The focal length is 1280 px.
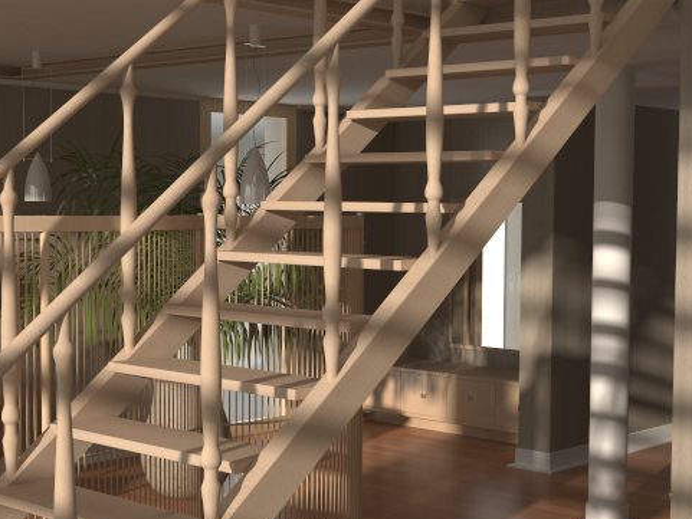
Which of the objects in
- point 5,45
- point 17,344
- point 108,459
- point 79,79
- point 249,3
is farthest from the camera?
point 108,459

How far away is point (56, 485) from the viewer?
2.92 m

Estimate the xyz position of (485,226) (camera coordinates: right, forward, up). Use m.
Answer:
(0.43, 3.93, 0.10)

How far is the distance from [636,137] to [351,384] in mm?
5507

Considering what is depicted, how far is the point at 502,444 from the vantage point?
29.1 feet

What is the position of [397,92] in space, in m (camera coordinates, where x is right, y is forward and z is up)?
(0.20, 4.99, 0.65)

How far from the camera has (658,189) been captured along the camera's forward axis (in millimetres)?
8775

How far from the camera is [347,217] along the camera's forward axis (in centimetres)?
507

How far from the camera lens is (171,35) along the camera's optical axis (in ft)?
20.3

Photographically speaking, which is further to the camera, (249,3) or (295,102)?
(295,102)

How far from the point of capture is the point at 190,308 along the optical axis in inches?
163

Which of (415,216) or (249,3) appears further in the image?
(415,216)

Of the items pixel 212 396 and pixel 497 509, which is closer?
pixel 212 396

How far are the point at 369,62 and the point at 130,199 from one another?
2.62 metres

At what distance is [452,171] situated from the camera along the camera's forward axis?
9.87 meters

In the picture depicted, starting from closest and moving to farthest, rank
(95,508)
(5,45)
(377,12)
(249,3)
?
(95,508) → (249,3) → (377,12) → (5,45)

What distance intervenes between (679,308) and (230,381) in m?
1.93

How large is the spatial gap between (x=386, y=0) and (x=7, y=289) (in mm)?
2051

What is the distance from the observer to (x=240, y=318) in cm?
396

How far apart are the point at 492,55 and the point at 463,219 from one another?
238 centimetres

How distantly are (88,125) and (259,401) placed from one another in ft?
7.91

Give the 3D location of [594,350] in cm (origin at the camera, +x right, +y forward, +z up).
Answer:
(129, 653, -47)

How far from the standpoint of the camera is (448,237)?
383 centimetres
